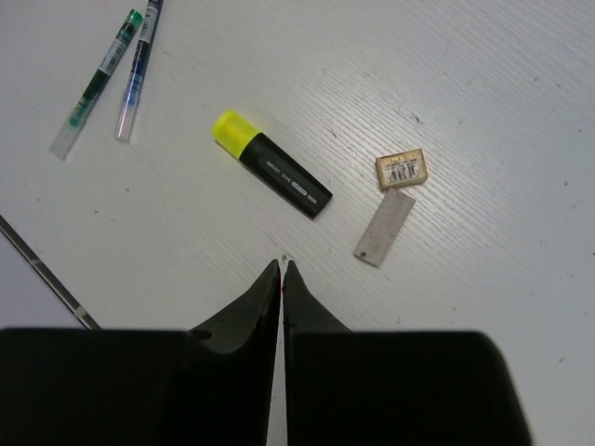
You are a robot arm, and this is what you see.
The breadth of the yellow highlighter at pixel [243, 139] is about 3 cm.
The breadth of the cream eraser at pixel [402, 169] is about 3 cm.
The longest measurement of the yellow highlighter at pixel [243, 139] is around 10 cm.
The range from the camera to the yellow highlighter at pixel [243, 139] is 27 cm.
The distance separating the thin grey strip at pixel [30, 255] and the cream eraser at pixel [402, 169] is roughly 32 cm.
